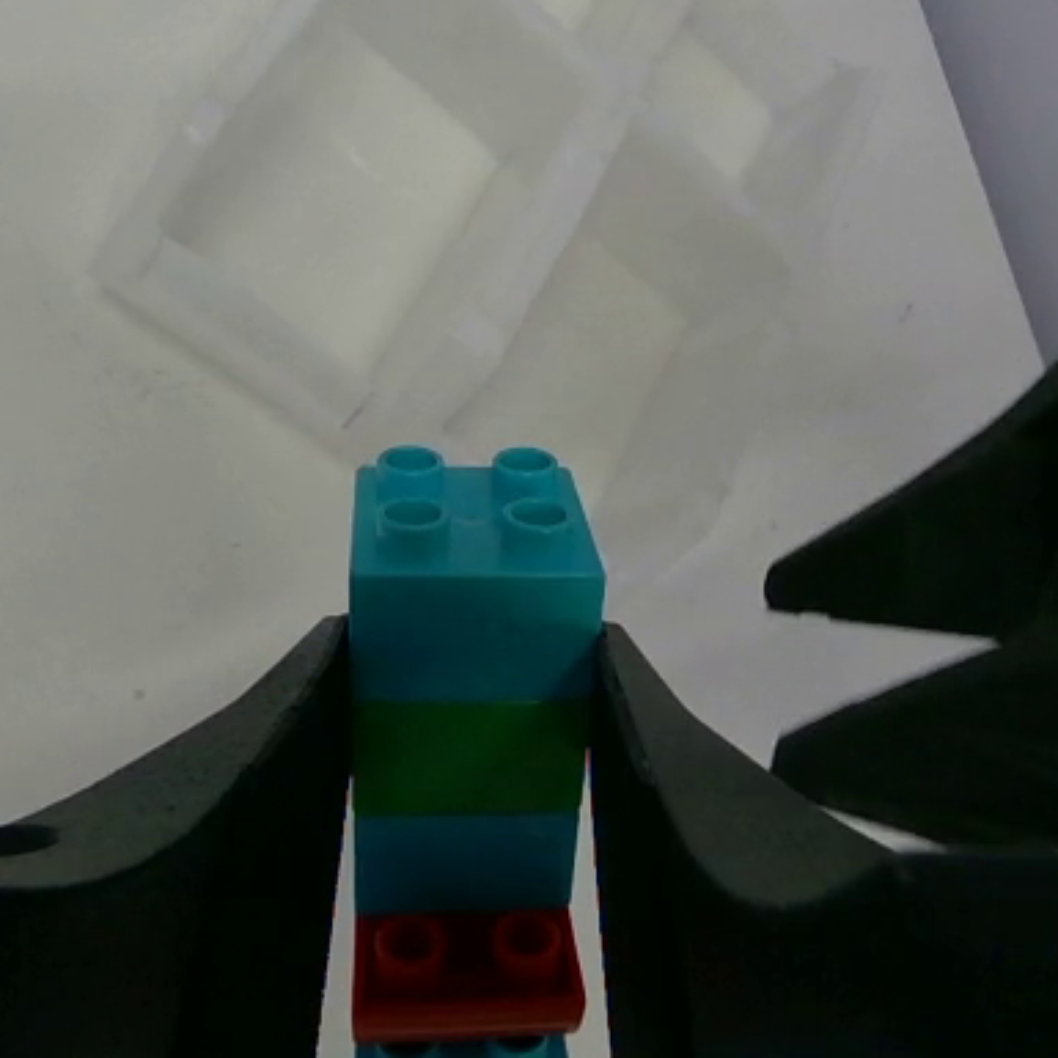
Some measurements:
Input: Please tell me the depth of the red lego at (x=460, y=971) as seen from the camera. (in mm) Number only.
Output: 145
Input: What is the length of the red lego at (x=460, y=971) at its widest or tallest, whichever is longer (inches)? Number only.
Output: 1.2
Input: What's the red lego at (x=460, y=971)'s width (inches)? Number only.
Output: 0.6
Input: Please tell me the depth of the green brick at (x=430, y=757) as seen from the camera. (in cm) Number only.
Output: 14.1
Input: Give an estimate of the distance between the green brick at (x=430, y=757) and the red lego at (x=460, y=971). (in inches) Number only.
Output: 1.2
